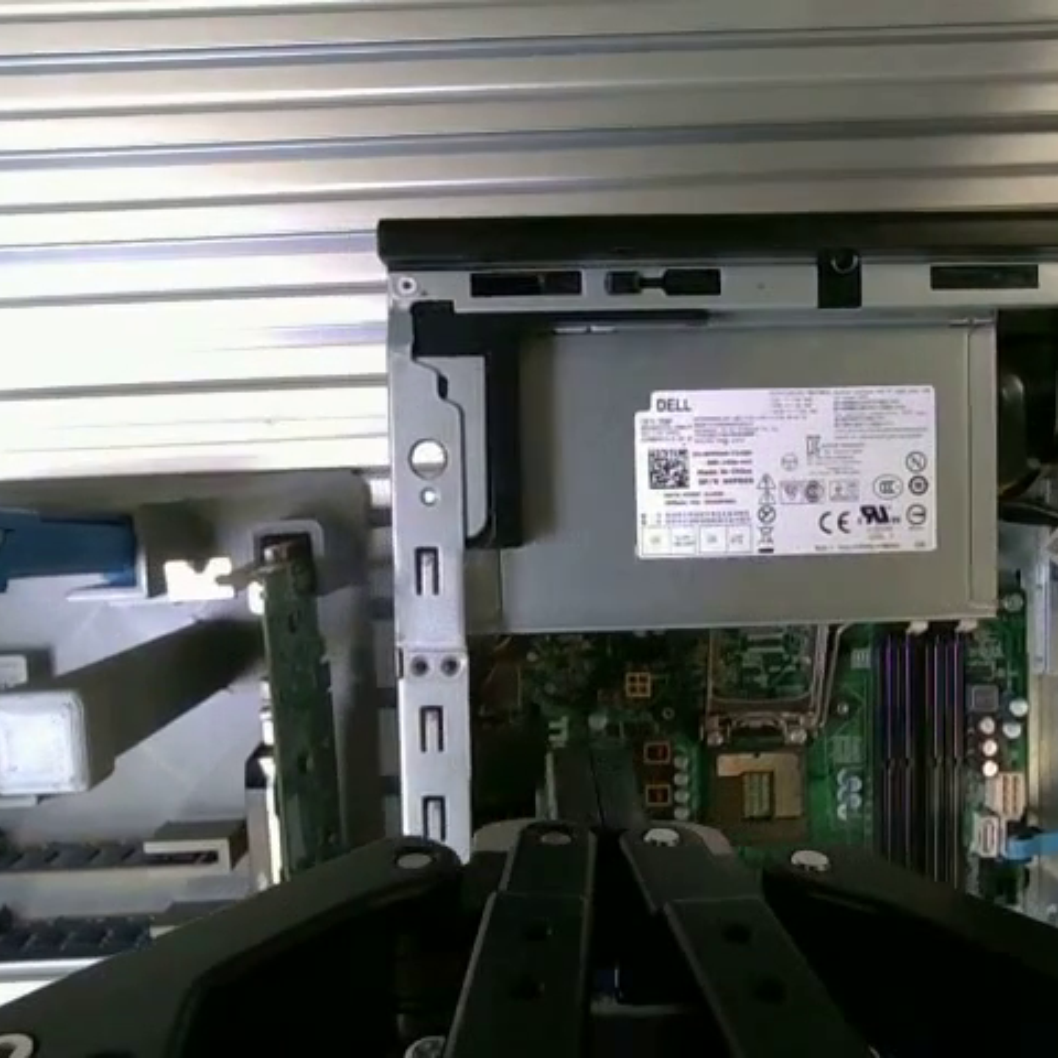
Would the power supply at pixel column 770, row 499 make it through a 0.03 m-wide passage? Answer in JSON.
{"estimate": false}
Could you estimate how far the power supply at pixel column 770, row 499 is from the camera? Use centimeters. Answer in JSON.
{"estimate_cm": 22.4}
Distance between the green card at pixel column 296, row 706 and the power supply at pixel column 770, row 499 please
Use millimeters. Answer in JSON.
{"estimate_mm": 189}
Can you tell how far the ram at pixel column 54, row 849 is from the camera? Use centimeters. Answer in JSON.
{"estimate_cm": 36.6}
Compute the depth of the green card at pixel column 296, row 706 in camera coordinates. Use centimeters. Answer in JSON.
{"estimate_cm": 31.8}
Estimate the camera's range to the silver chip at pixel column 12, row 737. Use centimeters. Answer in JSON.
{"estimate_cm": 23.6}
